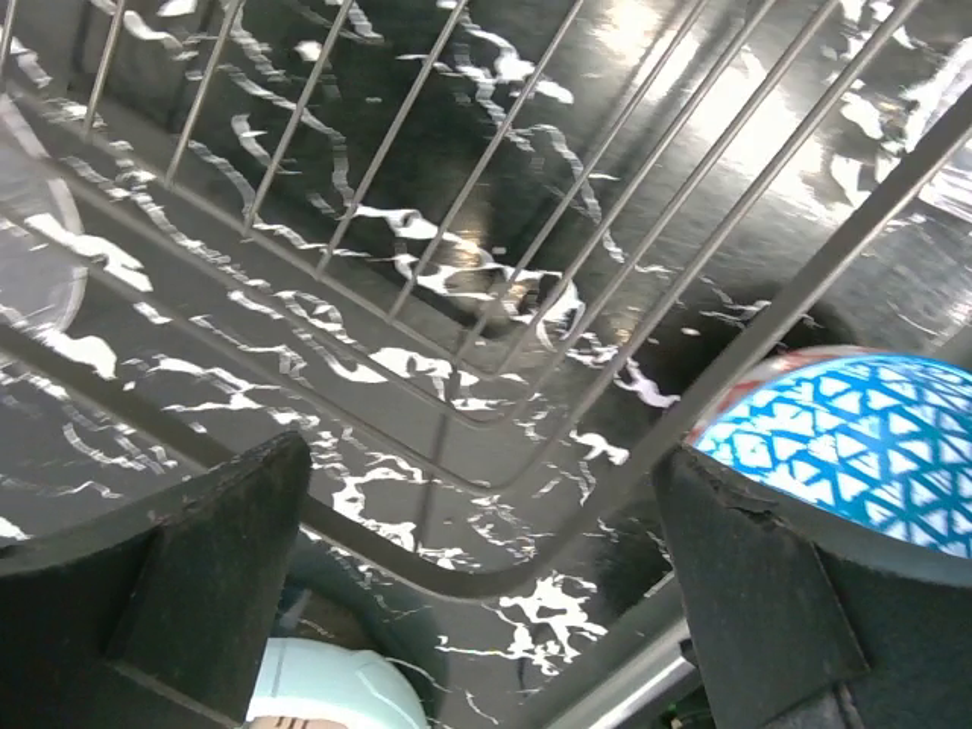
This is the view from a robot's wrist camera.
The approach depth from the fingertips to the blue bowl near (851, 441) is about 0.8 cm.
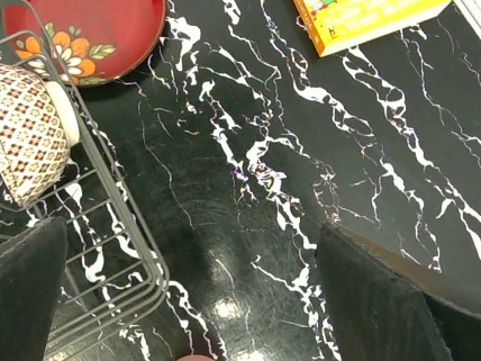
The approach depth from the fingertips to the beige netted-pattern bowl near (19, 124) is about 13.4 cm.
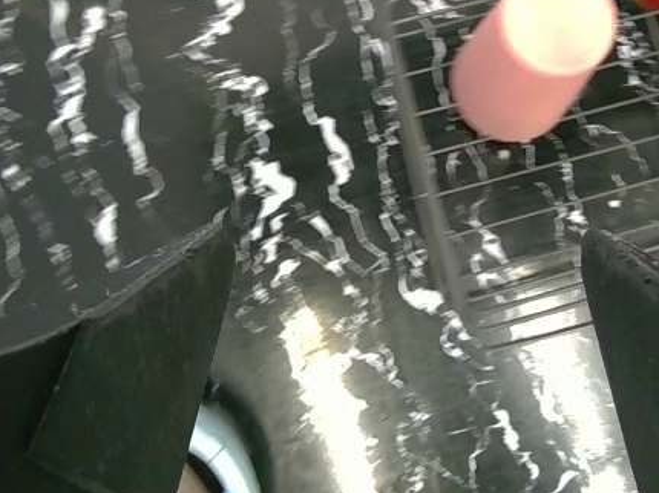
The approach depth from the fingertips to the pink plastic cup is about 15.9 cm.
